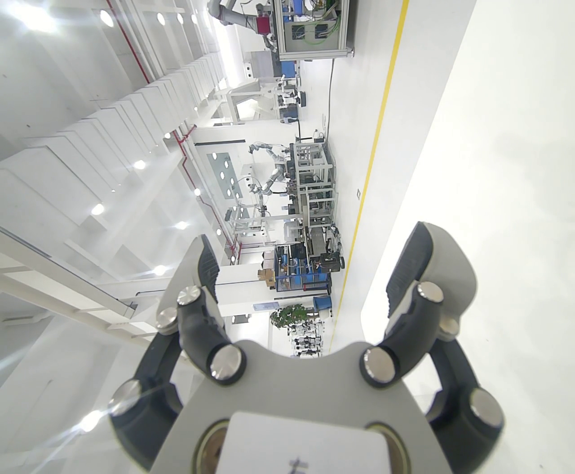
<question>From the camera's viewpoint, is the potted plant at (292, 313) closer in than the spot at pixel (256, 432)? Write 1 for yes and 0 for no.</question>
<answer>0</answer>
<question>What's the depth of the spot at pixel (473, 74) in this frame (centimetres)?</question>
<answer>Roughly 24.6 cm from the viewpoint.</answer>
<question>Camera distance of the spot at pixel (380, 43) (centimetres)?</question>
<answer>Depth: 190.5 cm.</answer>
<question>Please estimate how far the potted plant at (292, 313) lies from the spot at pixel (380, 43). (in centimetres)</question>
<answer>Around 607.7 cm.</answer>
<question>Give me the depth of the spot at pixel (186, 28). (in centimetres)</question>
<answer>About 568.1 cm.</answer>
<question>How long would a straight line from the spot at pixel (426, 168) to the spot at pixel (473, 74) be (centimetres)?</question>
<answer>Looks like 13.5 cm.</answer>
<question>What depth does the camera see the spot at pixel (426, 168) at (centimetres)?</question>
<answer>Close to 34.9 cm.</answer>
